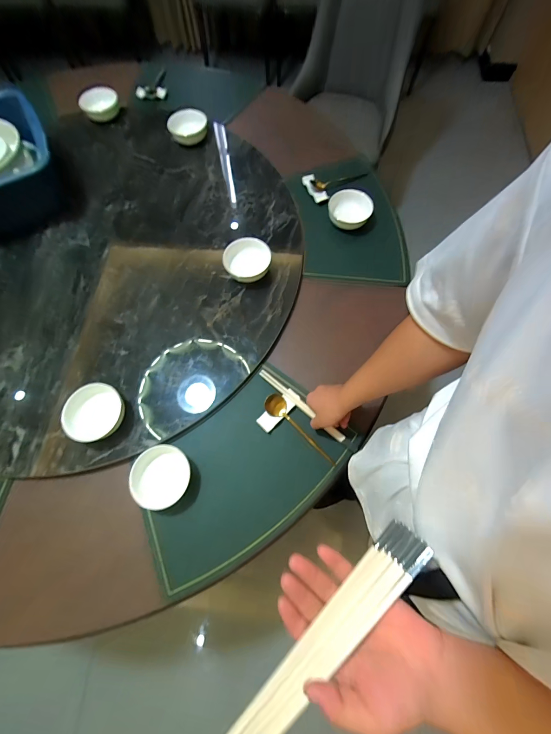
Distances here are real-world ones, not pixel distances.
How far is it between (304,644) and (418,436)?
261 millimetres

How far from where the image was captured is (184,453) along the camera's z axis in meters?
0.644

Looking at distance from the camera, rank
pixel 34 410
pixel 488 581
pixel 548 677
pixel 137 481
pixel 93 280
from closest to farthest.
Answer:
pixel 548 677, pixel 488 581, pixel 137 481, pixel 34 410, pixel 93 280

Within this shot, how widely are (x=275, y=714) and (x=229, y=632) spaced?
4.268ft

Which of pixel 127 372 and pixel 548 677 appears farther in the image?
pixel 127 372

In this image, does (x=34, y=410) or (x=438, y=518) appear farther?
(x=34, y=410)

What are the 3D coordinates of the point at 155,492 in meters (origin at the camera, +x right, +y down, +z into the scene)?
(-0.234, 0.245, 0.588)

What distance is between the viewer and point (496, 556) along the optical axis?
266mm

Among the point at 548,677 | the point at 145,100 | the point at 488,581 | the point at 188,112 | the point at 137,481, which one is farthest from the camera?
the point at 145,100

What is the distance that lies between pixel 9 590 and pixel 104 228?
2.780ft

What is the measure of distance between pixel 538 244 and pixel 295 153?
3.717 ft

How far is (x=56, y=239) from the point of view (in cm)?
83.5

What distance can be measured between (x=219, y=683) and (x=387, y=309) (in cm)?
160.9

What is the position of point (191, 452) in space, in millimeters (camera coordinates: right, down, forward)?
(-182, 185, 656)

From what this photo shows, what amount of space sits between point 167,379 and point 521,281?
0.644 m

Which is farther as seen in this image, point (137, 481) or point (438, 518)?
point (137, 481)

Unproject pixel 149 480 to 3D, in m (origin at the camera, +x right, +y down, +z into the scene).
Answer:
(-0.248, 0.224, 0.596)

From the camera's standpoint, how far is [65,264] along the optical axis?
2.677 ft

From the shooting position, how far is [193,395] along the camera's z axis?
0.685 m

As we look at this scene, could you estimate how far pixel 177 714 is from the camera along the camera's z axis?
3.963 ft

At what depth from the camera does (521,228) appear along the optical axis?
237 millimetres

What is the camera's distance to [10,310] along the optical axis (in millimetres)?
774

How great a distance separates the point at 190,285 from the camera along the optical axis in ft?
2.561
